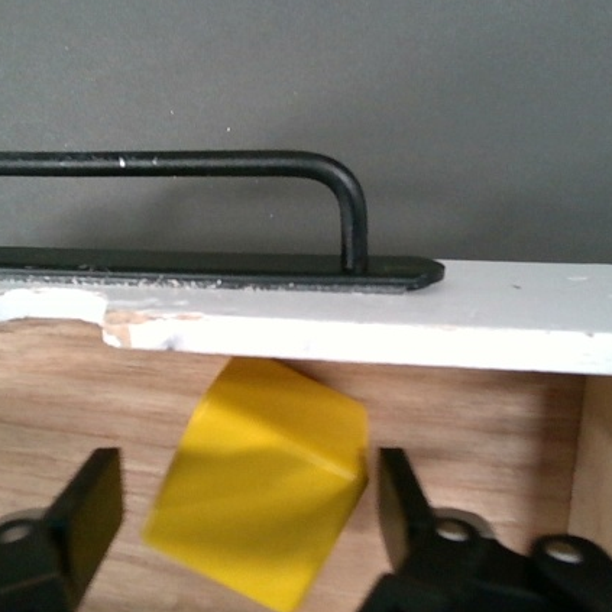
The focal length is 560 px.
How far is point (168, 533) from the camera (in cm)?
15.1
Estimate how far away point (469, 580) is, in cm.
9.7
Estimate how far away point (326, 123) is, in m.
0.280
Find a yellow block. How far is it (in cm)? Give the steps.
Location: (265, 481)
Opposite edges: (214, 579), (313, 380)
Apparent size = sqrt((313 - 214)**2 + (579 - 380)**2) = 222 px
Actual size ~ 6.4 cm
Distance from the camera = focal length * actual size / apparent size = 560 * 6.4 / 222 = 16.1 cm
